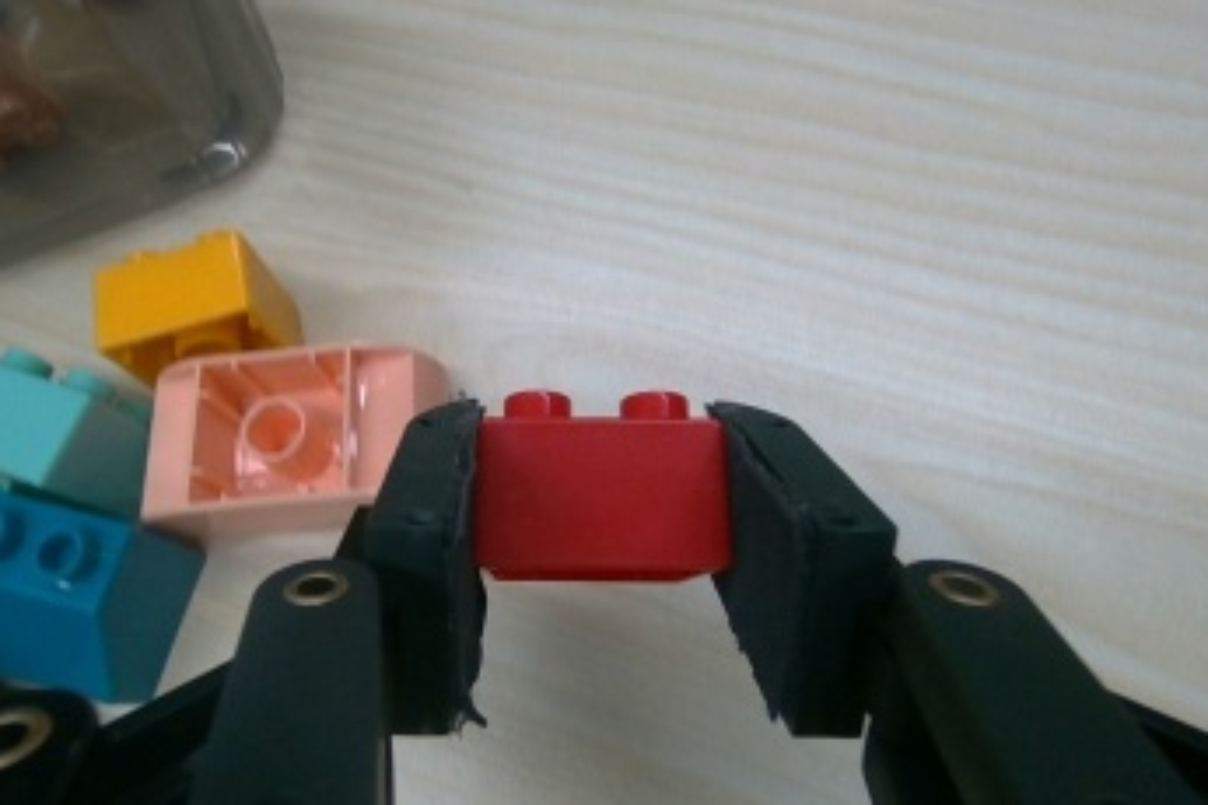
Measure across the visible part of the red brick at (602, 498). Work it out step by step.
Real size ≈ 2.0 cm
Edge pixels: (602, 418), (602, 579)
Size in the image = 579 - 418 = 161 px
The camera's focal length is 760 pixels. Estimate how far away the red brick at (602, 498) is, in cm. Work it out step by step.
Depth = focal length · real size / size in the image = 760 · 2.0 / 161 = 9.4 cm
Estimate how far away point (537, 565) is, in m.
0.090
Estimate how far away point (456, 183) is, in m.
0.192
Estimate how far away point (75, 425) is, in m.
0.142
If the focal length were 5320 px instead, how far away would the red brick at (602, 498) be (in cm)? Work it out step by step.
Depth = focal length · real size / size in the image = 5320 · 2.0 / 161 = 66.1 cm
